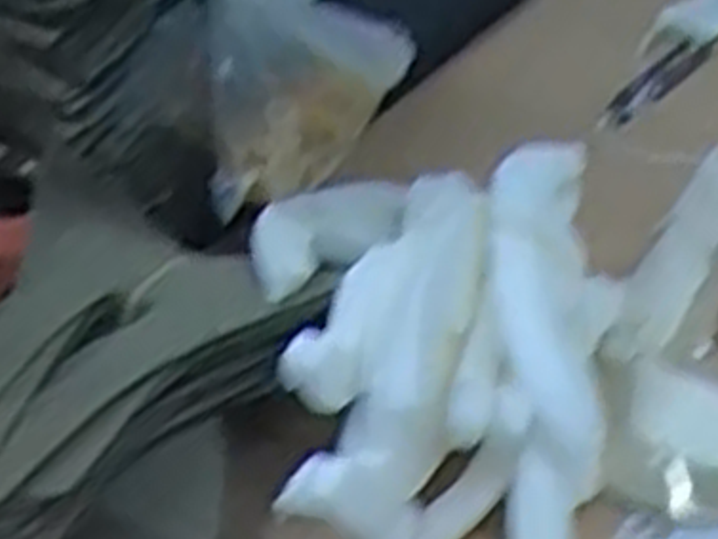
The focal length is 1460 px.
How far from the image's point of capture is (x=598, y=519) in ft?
2.046

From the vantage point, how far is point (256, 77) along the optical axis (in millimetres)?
703

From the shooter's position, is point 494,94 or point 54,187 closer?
point 54,187

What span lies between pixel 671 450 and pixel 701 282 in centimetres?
9.4

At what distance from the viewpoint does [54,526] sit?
62.0cm

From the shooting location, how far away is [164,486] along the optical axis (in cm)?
62.8

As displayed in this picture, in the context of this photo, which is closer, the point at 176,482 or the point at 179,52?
the point at 176,482

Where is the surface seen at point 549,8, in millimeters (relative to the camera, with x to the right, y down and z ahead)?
(133, -182, 1020)

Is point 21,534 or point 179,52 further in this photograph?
point 179,52

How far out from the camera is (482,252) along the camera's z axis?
0.655 meters

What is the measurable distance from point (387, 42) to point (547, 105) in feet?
0.929

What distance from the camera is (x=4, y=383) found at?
0.650m

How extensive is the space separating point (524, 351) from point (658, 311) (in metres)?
0.116

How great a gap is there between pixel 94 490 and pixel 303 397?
103 mm

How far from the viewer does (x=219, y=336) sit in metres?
0.635

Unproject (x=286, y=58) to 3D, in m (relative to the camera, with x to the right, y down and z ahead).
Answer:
(-0.035, -0.103, 0.713)

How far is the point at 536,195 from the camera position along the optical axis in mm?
685

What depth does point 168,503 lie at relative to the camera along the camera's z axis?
624 millimetres

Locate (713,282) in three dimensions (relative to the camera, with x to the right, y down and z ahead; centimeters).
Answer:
(16.7, 0.6, 69.0)

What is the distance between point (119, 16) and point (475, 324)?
23.7 cm

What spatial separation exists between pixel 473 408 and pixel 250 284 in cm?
12.6

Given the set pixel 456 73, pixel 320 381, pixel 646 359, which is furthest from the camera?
pixel 456 73

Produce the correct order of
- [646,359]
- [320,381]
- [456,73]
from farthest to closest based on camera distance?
[456,73]
[646,359]
[320,381]
